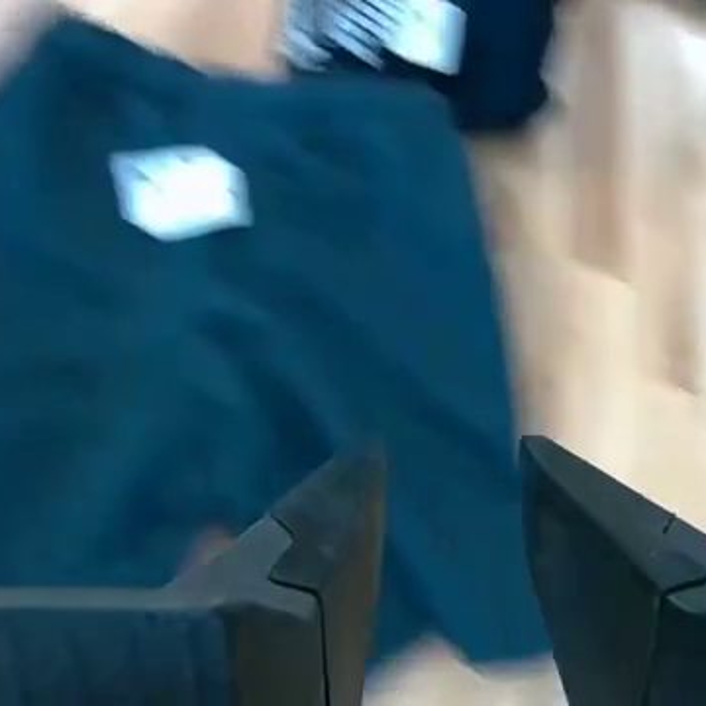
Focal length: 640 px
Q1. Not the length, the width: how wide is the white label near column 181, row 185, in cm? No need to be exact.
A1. 6 centimetres

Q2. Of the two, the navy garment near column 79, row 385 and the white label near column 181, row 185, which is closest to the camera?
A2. the navy garment

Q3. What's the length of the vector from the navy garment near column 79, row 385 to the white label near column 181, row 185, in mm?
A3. 114 millimetres

